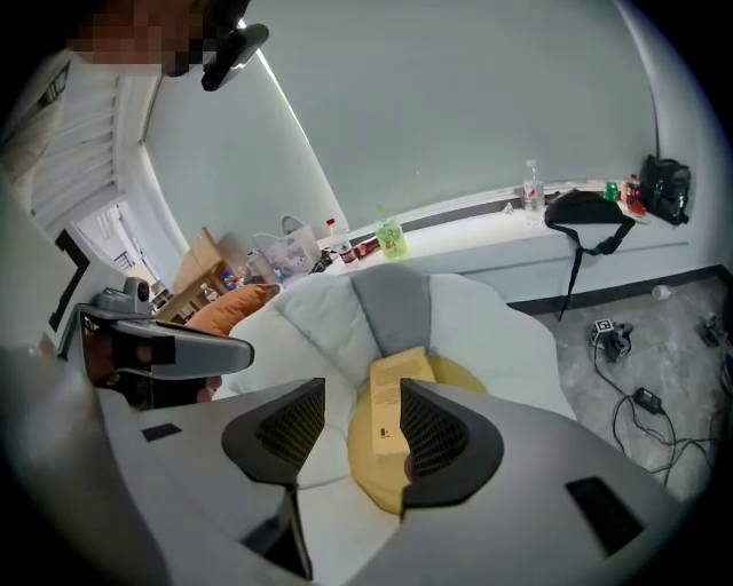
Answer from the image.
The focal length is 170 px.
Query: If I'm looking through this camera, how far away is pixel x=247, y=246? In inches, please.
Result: About 44.9 inches
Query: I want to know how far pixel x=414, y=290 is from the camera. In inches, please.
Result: About 20.1 inches
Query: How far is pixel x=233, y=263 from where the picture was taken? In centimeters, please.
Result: About 124.2 centimeters
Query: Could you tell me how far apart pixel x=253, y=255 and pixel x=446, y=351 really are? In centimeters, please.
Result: About 107.4 centimeters
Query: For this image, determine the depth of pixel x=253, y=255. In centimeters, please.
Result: About 91.3 centimeters
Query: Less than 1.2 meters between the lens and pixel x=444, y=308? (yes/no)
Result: Yes
